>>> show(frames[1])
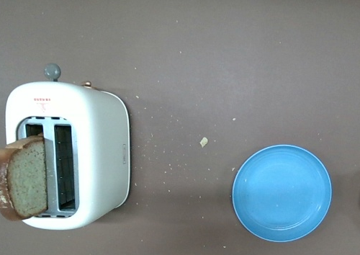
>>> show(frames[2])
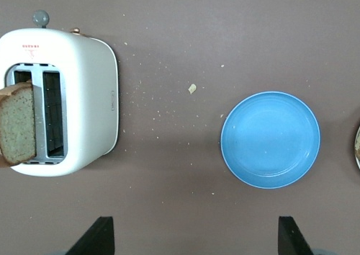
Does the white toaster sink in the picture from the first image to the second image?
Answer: No
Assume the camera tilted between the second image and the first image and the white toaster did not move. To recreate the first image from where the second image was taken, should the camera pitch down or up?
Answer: Up
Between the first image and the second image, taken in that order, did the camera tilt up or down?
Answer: Down
